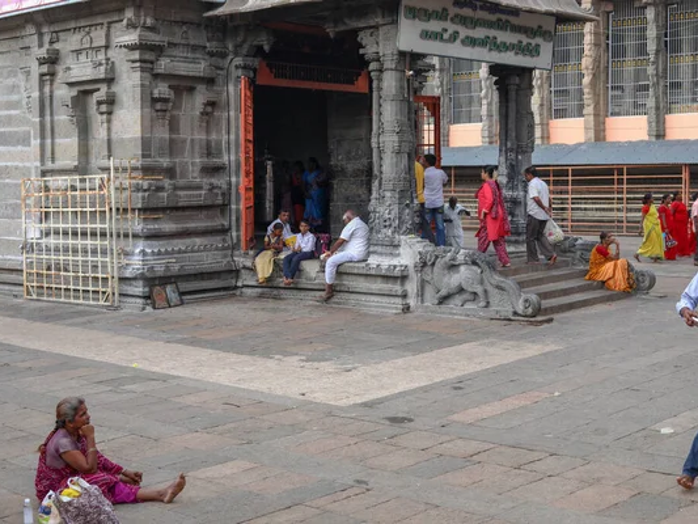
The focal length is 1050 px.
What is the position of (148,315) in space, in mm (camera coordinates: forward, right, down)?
(14691, -2811, 744)

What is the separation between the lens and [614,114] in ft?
106

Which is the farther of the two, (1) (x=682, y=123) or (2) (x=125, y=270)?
(1) (x=682, y=123)

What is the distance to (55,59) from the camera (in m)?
16.5

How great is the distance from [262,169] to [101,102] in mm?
5218

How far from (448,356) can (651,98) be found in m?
22.0

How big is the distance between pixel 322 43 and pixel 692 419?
10944mm

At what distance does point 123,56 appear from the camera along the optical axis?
1545 centimetres

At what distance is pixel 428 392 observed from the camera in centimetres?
950

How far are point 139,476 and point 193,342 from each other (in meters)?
5.64

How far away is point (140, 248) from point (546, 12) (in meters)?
6.84

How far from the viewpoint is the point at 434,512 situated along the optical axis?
6.19 metres

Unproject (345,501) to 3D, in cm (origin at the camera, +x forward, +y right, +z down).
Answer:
(648, -2, 148)

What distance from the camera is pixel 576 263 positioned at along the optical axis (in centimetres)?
1616

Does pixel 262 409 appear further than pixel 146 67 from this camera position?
No

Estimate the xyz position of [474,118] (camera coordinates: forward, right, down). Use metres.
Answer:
(35.43, 4.27, -4.87)

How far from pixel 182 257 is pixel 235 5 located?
12.4ft

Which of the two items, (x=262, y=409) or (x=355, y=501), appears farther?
(x=262, y=409)

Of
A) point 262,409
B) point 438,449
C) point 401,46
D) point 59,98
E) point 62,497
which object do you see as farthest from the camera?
point 59,98

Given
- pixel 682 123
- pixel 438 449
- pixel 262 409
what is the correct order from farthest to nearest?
pixel 682 123, pixel 262 409, pixel 438 449

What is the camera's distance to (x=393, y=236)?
1432 cm

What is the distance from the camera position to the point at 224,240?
16.3 metres

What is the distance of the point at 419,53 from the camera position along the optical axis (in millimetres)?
14187
